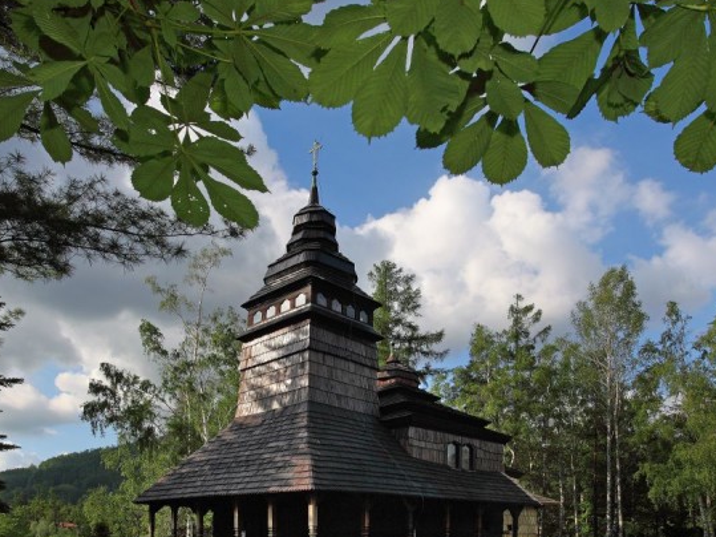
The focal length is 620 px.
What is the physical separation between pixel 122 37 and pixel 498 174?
0.99 metres

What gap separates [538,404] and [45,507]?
54.2 m

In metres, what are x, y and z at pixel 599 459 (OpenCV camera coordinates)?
(15.83, 12.60, 41.86)

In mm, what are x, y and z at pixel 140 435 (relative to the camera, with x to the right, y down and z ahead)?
(-9633, 7364, 26516)

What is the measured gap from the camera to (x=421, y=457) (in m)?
21.5

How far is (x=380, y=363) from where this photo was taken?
37.2 m

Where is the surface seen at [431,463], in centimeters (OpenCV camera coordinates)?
(252, 680, 2170)

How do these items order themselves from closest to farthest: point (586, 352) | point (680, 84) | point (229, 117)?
point (680, 84) < point (229, 117) < point (586, 352)

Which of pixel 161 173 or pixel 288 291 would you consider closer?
pixel 161 173

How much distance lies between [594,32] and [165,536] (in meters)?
35.0

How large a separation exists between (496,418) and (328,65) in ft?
121

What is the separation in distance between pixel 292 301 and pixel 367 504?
7.30 metres

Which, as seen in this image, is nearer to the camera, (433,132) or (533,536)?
(433,132)

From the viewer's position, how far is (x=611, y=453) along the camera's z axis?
129 feet

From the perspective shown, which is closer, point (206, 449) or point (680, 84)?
point (680, 84)

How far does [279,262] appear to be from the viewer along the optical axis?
23.0m

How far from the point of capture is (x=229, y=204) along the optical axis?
1.68 m

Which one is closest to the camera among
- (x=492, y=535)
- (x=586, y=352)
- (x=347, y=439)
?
(x=347, y=439)

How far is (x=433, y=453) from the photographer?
2215cm

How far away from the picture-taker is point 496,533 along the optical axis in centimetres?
2499

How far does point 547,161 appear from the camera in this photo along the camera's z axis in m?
1.49

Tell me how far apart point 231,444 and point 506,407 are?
859 inches

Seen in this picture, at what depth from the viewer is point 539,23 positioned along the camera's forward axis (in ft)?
3.46
